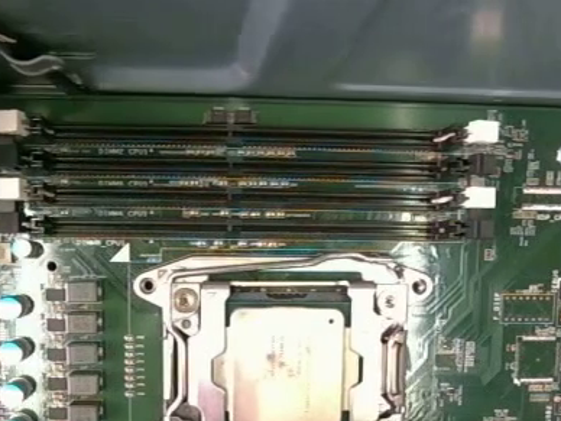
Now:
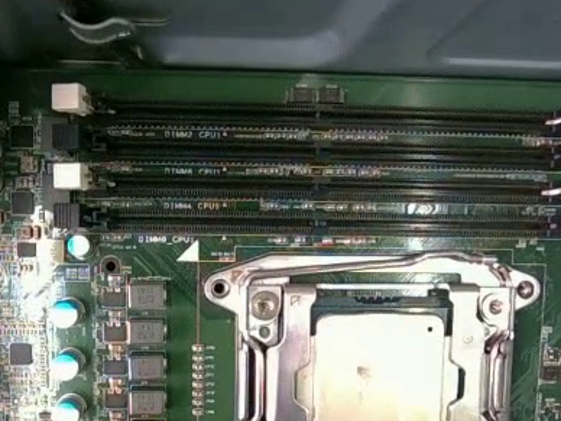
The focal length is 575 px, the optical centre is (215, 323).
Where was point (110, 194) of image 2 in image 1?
[51, 203]
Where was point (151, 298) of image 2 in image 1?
[86, 294]
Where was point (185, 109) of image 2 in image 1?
[116, 129]
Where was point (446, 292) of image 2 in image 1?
[346, 289]
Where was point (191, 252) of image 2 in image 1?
[122, 254]
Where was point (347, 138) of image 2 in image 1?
[259, 153]
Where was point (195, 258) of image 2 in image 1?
[126, 259]
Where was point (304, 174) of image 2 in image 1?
[221, 185]
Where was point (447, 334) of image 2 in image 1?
[347, 326]
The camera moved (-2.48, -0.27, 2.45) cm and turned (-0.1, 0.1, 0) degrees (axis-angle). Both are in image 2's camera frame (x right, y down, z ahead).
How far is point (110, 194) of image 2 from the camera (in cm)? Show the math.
Same point in image 1: (51, 203)
Lens distortion: small
Corrected for the turn = (51, 203) rotated by (0.1, -0.1, 0) degrees = (50, 202)
Parallax in x = 50 − 110 = -60 px
Pixels from centre = 50 − 215 = -165 px
Depth = (focal length × move right − pixels from centre × move ahead) ÷ parallax = (575 × (-2.48) − (-165) × 2.45) ÷ (-60) = (-1426 − (-404.25)) ÷ (-60) = -1021.75 ÷ (-60) = 17.0 cm
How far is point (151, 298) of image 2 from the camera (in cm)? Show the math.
Same point in image 1: (86, 294)
Lens distortion: small
Corrected for the turn = (86, 294) rotated by (0.1, -0.1, 0) degrees = (85, 293)
Parallax in x = 85 − 151 = -66 px
Pixels from centre = 85 − 215 = -130 px
Depth = (focal length × move right − pixels from centre × move ahead) ÷ parallax = (575 × (-2.48) − (-130) × 2.45) ÷ (-66) = (-1426 − (-318.5)) ÷ (-66) = -1107.5 ÷ (-66) = 16.8 cm
